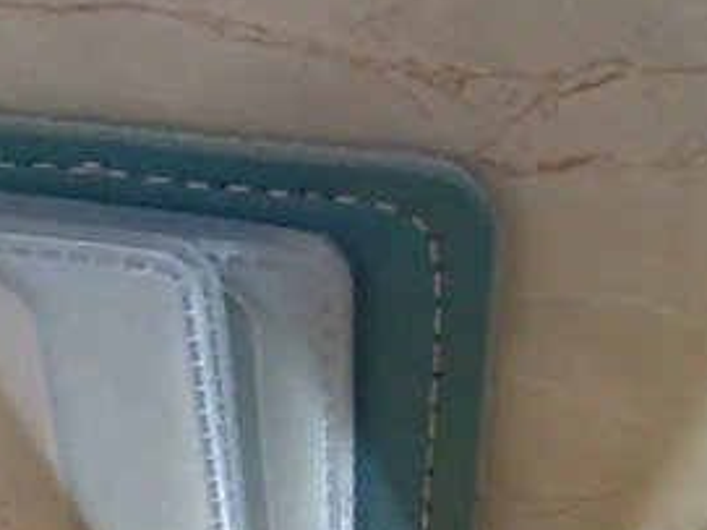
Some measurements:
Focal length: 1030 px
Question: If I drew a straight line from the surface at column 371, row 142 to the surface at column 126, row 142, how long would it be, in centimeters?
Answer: about 2 centimeters

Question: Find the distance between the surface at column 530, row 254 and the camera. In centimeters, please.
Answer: about 7 centimeters

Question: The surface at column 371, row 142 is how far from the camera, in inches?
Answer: about 3 inches

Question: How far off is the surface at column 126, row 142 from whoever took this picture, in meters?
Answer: about 0.07 meters

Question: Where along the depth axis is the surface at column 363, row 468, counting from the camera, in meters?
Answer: about 0.08 meters

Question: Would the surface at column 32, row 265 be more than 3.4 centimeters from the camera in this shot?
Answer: yes

